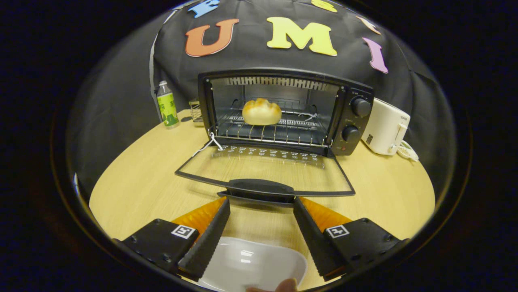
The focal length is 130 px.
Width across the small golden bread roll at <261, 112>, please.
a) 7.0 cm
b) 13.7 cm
a)

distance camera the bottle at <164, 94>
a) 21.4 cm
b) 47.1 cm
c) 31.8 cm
c)

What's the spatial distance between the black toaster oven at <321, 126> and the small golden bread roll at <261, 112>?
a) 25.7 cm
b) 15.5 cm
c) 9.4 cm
b)

